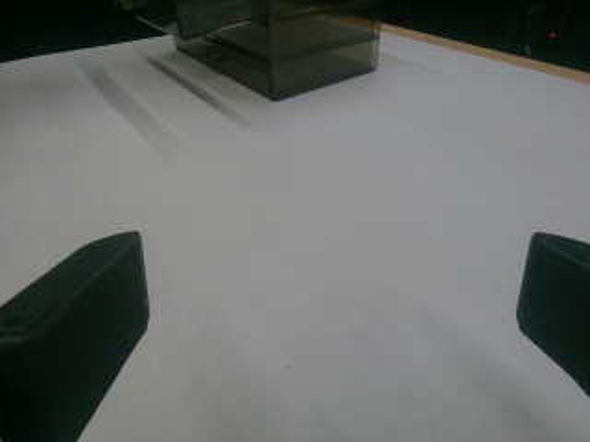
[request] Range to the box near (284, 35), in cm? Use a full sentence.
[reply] Along the camera's viewing axis, the box near (284, 35) is 34.5 cm out.
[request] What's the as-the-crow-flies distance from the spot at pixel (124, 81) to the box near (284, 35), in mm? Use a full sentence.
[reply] Taking depth into account, the spot at pixel (124, 81) and the box near (284, 35) are 195 mm apart.
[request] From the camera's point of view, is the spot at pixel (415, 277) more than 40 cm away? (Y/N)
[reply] N
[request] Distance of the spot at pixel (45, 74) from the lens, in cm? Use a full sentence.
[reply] The z-distance from the camera to the spot at pixel (45, 74) is 45.7 cm.
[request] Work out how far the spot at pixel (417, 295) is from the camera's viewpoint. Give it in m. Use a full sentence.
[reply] The camera sees the spot at pixel (417, 295) at a depth of 0.189 m.
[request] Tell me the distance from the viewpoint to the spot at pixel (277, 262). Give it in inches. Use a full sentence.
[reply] Seen from the camera, the spot at pixel (277, 262) lies at a depth of 8.2 in.
